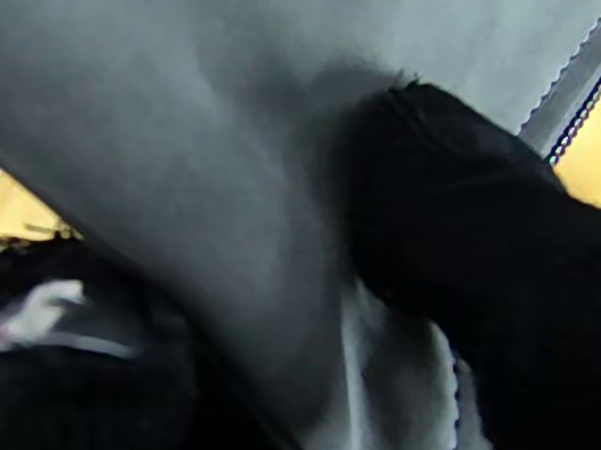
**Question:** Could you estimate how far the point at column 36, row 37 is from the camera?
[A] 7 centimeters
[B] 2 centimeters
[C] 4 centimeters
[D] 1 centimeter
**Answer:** [A] 7 centimeters

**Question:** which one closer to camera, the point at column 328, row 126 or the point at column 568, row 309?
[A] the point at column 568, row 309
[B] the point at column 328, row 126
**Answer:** [A] the point at column 568, row 309

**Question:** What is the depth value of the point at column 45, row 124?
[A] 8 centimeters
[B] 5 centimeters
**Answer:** [A] 8 centimeters

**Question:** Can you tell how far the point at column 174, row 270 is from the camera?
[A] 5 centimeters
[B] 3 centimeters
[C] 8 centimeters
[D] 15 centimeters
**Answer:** [C] 8 centimeters

